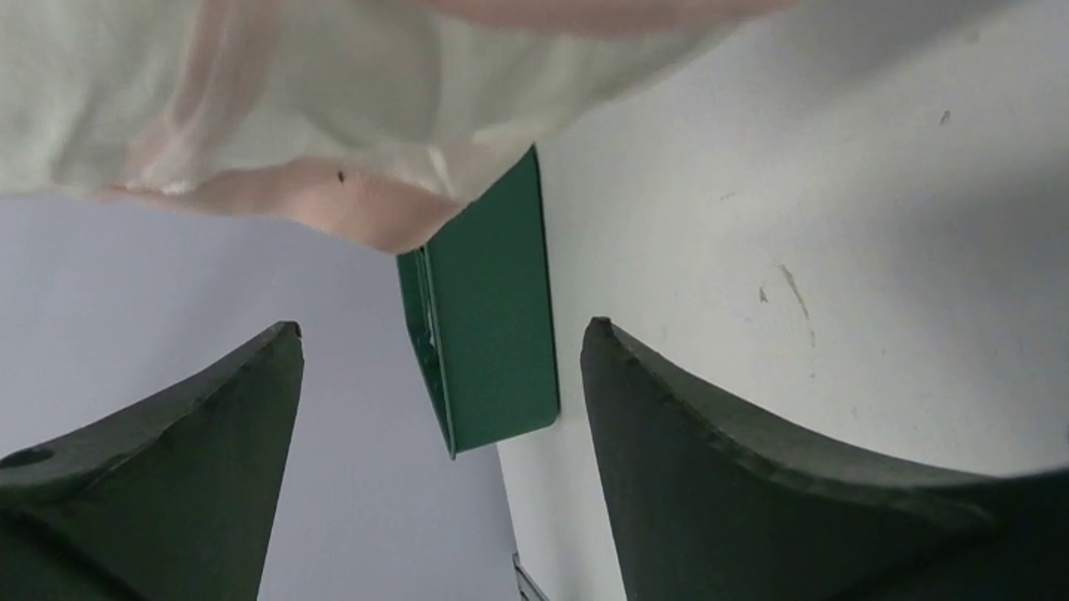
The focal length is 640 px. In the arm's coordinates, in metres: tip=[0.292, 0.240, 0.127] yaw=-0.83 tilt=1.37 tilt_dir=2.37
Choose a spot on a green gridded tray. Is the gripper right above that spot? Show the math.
Green gridded tray: pixel (474, 275)
Spot straight below the gripper: (854, 239)
Error right in the picture ≈ -0.151 m
Error up in the picture ≈ -0.225 m
Picture right, in the arm's axes = (cos(yaw), sin(yaw)) = (cos(-0.83), sin(-0.83)) = (0.675, -0.738)
Picture up, in the arm's axes = (-sin(yaw), cos(yaw)) = (0.738, 0.675)
Move = error right × picture right + error up × picture up = -0.151 × (0.675, -0.738) + (-0.225) × (0.738, 0.675) = (-0.268, -0.040) m
Goal = tip + move = (0.292, 0.240) + (-0.268, -0.040) = (0.024, 0.200) m
Length of the move = √((-0.268)² + (-0.040)²) = 0.271 m
Lined up (within 0.02 m)? 0.271 ≥ 0.02, so no
